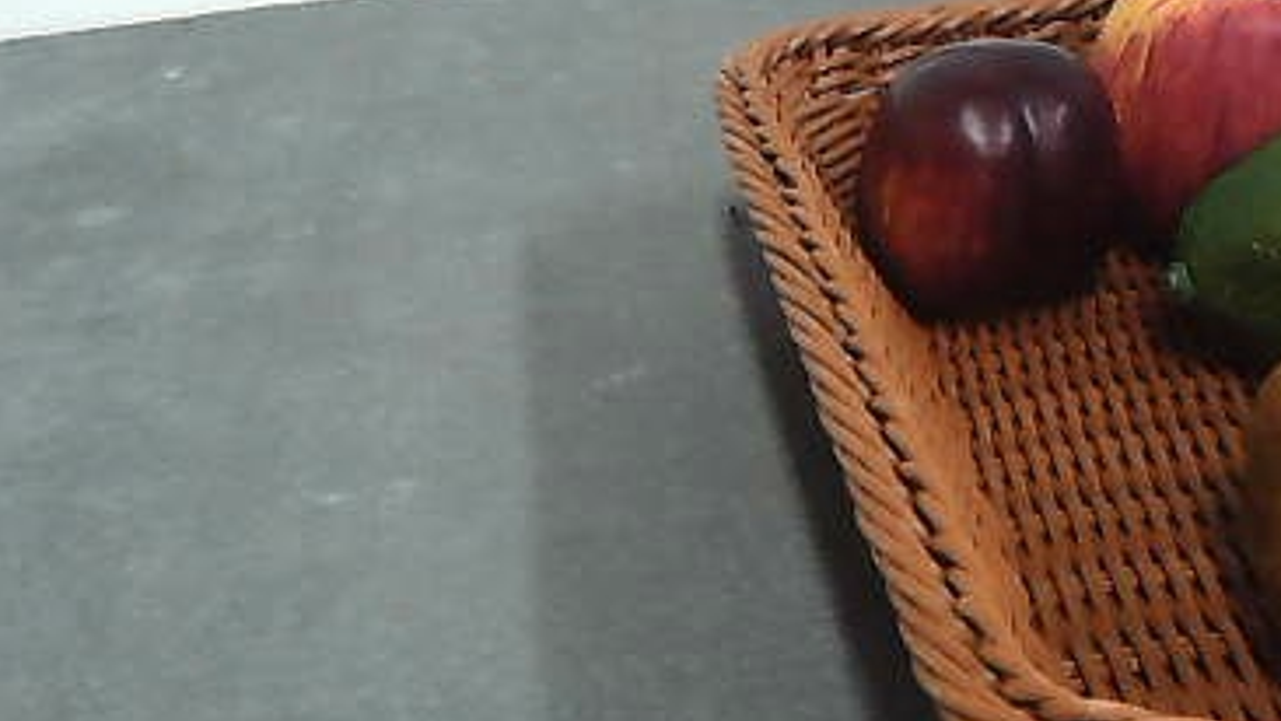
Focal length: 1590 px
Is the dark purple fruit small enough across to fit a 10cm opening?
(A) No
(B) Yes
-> (B) Yes
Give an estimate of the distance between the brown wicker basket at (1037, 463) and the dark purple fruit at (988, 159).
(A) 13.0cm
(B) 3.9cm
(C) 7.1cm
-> (C) 7.1cm
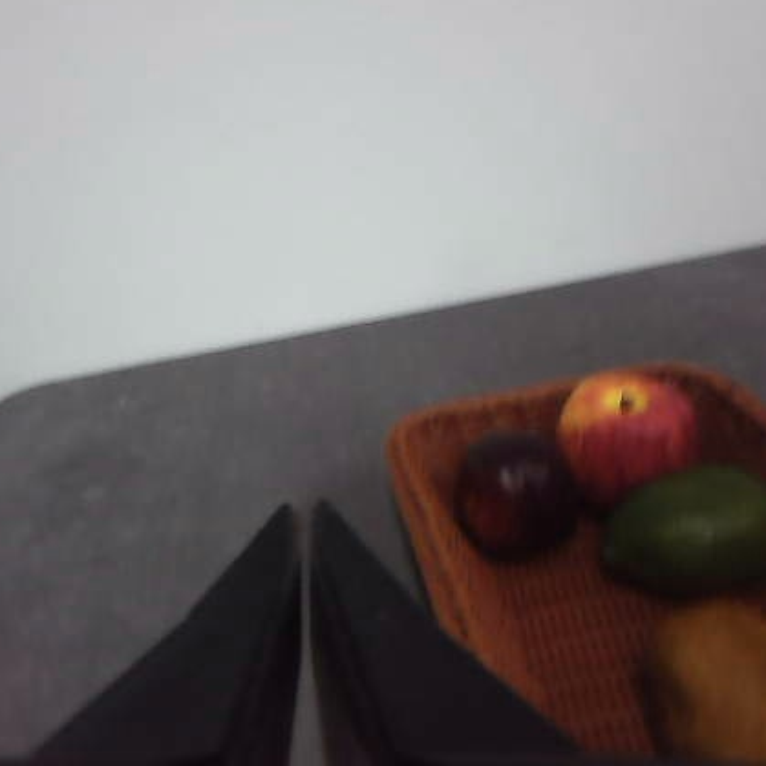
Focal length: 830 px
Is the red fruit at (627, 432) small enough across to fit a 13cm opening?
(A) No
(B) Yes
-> (B) Yes
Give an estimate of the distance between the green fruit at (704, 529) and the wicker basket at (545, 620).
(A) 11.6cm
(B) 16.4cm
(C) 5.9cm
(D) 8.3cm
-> (D) 8.3cm
